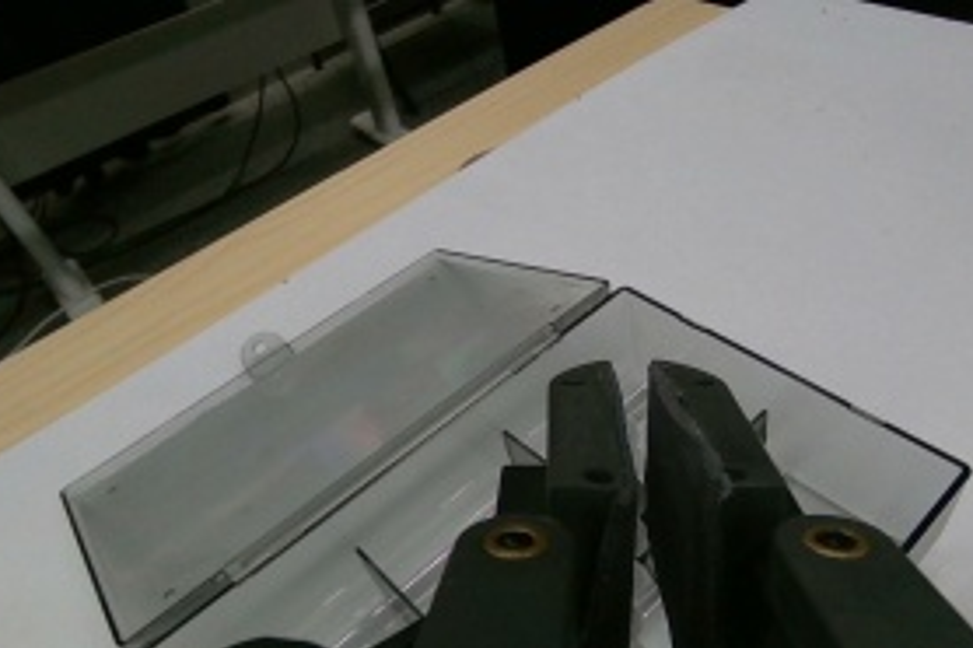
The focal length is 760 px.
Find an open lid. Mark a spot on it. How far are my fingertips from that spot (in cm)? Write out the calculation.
Where the fingertips would meet: pixel (642, 471), depth ≈ 11.4 cm
Open lid: pixel (341, 422), depth ≈ 29.2 cm
Forward = object depth - fingertip depth = 29.2 - 11.4 = 17.8 cm
Right of the fingertips ≈ -10.1 cm
Down from the fingertips ≈ -0.7 cm
Distance = √(forward² + right² + down²) = √(17.8² + (-10.1)² + (-0.7)²) = 20.5 cm
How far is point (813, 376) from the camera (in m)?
0.278
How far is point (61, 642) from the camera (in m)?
0.244
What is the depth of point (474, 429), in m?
0.244
